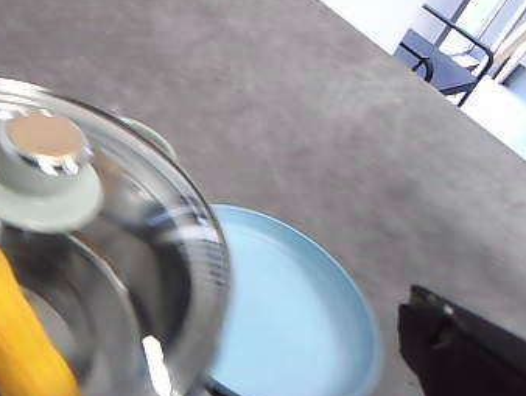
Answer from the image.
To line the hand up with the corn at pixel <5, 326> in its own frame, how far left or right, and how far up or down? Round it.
Left 9 cm and down 14 cm

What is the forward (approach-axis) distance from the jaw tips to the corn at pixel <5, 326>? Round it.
21 cm

